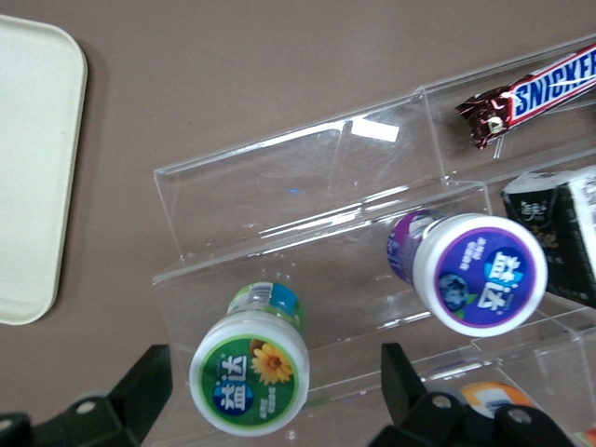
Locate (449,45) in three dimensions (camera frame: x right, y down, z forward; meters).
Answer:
(0.130, -0.158, 0.313)

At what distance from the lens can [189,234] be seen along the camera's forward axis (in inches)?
12.90

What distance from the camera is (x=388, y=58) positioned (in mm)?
315

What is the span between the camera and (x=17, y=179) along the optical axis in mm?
322

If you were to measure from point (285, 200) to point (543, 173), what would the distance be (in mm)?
195

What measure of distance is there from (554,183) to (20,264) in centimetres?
42.1

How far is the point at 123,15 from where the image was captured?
1.029 feet

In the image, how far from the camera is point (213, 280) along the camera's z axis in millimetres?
329

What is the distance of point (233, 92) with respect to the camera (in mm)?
318

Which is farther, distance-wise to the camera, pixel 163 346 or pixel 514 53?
pixel 514 53

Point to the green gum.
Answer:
(250, 369)

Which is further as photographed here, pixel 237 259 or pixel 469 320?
pixel 237 259

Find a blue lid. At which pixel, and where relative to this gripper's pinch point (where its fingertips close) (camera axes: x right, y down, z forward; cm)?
[480,274], offset (8.7, -3.1, 0.1)

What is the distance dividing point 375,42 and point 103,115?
25.1cm

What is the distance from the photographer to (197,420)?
339 mm

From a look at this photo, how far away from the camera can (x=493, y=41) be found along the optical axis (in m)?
0.313

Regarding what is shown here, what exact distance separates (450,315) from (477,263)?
0.026 meters

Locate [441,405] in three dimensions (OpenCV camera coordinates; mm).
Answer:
(37, 48, 93)

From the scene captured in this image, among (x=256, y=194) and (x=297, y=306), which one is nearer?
(x=297, y=306)
